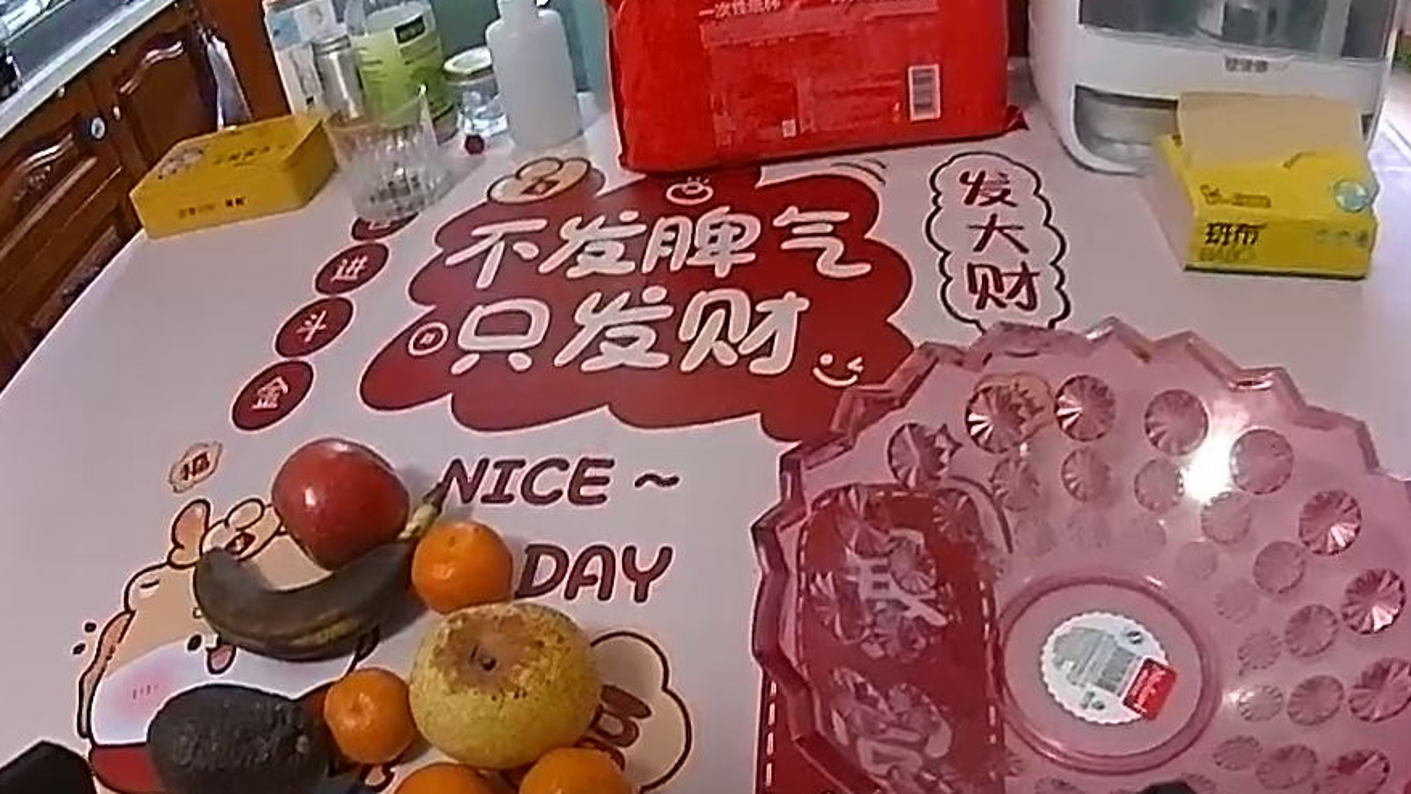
From the image, the width of the large speckled yellow pear seen at (505, 683) is estimated at 6.9 centimeters.
Looking through the camera, the plate seen at (1058, 574) is about 41.1 centimeters away.
